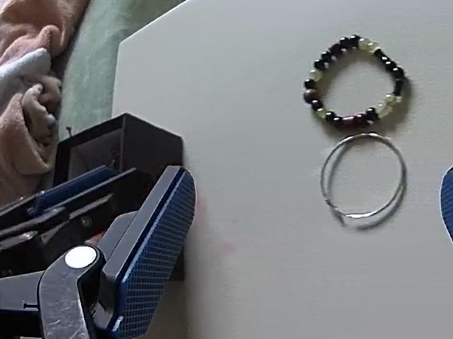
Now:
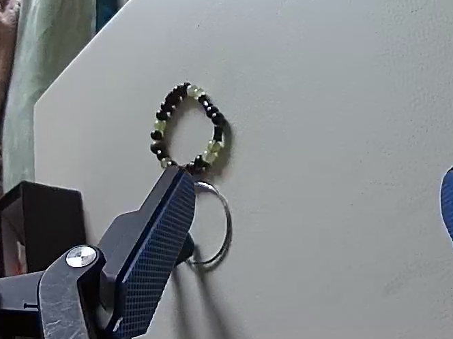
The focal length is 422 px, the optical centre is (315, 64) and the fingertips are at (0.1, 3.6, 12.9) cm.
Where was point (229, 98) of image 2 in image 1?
[411, 57]
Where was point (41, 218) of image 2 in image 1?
[142, 154]
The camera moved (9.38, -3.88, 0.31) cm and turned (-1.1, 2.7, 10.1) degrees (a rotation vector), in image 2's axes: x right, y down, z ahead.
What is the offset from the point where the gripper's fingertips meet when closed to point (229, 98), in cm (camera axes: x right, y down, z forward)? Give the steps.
Same point in image 1: (411, 57)
Lens distortion: small
Without the rotation = (411, 57) rotated by (1.1, -2.7, -10.1) degrees = (387, 34)
Parallax in x = 387 − 229 = 158 px
Pixels from centre = 387 − 315 = 72 px
Depth = (focal length × move right − pixels from centre × move ahead) / parallax = (422 × 9.38 − 72 × 0.31) / 158 = (3958.36 − 22.32) / 158 = 3936.04 / 158 = 24.9 cm
Right of the camera ≈ -5.2 cm
Down from the camera ≈ 2.1 cm
From the fingertips = (right, down, depth) − fingertips = (-5.2, 2.1, 24.9) − (0.1, 3.6, 12.9) = (-5.3, -1.5, 12.0) cm
If I closed now, would that point be between the fingertips? no
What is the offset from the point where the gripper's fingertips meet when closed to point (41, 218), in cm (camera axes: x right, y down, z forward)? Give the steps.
Same point in image 1: (142, 154)
Lens distortion: too large to triangulate
Depth by eye ≈ 26.3 cm
Right of the camera ≈ -21.5 cm
Down from the camera ≈ 12.1 cm
From the fingertips = (right, down, depth) − fingertips = (-21.5, 12.1, 26.3) − (0.1, 3.6, 12.9) = (-21.6, 8.5, 13.4) cm
If I closed now, would that point be between the fingertips? no
